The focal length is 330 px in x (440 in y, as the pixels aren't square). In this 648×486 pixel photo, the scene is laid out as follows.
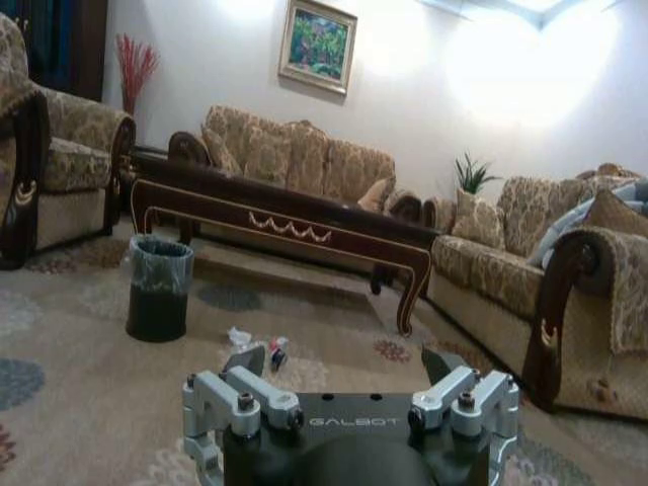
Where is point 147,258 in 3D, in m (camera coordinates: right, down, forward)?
(-0.670, 0.030, 1.190)

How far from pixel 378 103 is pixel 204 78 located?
1.917 m

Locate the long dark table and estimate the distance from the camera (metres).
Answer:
[285,217], 1.760 metres

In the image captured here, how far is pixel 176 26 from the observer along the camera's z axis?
338.1 centimetres

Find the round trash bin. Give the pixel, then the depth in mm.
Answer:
[158,287], 1209 mm

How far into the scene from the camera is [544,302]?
5.026ft

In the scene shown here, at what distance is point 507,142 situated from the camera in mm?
3945

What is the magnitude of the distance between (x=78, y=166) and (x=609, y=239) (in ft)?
8.345

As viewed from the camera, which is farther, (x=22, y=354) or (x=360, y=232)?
(x=360, y=232)

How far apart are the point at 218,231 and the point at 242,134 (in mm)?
922

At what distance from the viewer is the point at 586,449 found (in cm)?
128.9

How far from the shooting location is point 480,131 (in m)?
3.897

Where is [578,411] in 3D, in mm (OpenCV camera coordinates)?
(1187, 586, 1548)

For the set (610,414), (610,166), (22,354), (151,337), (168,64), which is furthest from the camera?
(168,64)

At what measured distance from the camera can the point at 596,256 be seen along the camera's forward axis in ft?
4.425

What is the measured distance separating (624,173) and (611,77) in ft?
4.074

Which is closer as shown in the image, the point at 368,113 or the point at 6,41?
the point at 6,41

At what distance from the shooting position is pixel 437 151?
3.867 metres

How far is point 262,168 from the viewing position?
3169 millimetres
